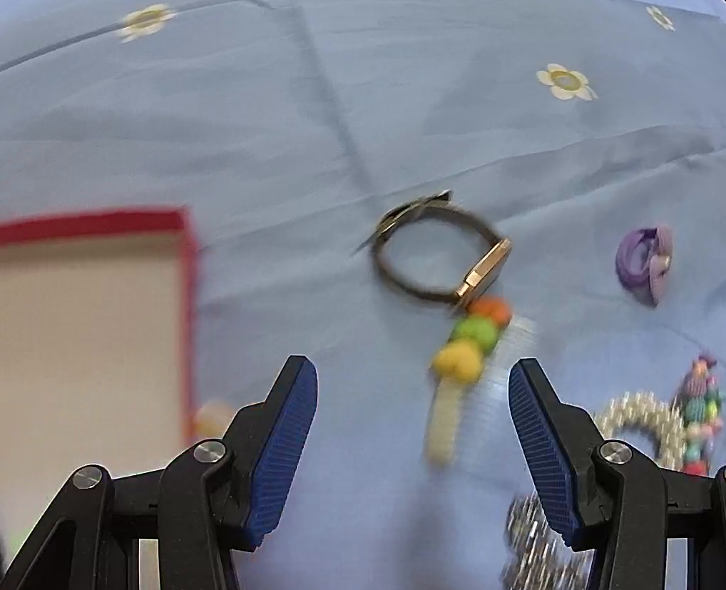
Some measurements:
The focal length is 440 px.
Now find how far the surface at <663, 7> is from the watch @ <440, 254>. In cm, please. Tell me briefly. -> ~57.0cm
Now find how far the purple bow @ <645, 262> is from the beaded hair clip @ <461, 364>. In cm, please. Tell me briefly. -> ~13.2cm
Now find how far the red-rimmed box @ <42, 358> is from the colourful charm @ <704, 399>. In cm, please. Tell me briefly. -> ~33.4cm
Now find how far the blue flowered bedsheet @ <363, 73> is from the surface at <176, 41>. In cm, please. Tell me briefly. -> ~13.9cm
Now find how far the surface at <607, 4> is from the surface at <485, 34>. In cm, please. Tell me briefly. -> ~23.4cm
